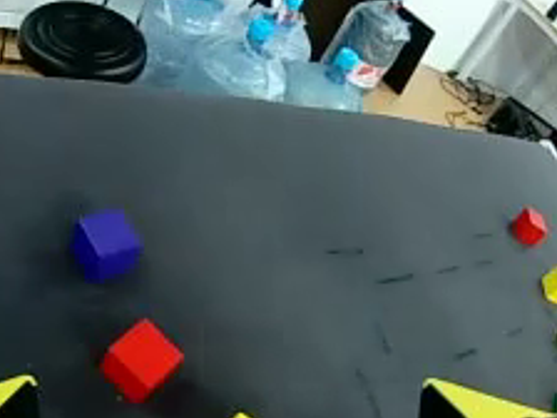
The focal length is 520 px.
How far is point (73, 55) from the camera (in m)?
1.109
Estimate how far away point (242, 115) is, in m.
0.494
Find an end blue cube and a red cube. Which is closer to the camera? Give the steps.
End blue cube: pixel (108, 247), depth ≈ 30.0 cm
Red cube: pixel (140, 359), depth ≈ 26.1 cm
Depths: 26.1 < 30.0
Answer: red cube
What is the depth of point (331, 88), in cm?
141.8
